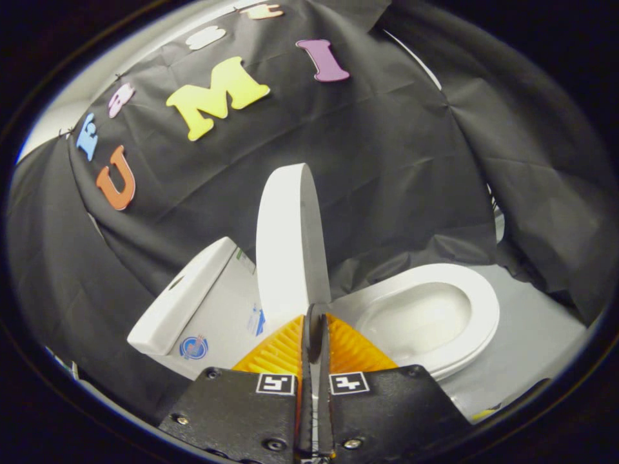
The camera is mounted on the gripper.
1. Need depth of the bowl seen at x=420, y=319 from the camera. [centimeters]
roughly 41.1 cm
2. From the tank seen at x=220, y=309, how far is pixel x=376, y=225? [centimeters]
roughly 85.7 cm
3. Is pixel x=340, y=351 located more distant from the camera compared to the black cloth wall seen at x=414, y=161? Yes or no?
no
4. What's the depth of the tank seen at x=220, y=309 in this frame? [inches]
roughly 12.6 in
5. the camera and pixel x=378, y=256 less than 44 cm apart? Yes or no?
no
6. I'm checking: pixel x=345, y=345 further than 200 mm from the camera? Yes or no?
no
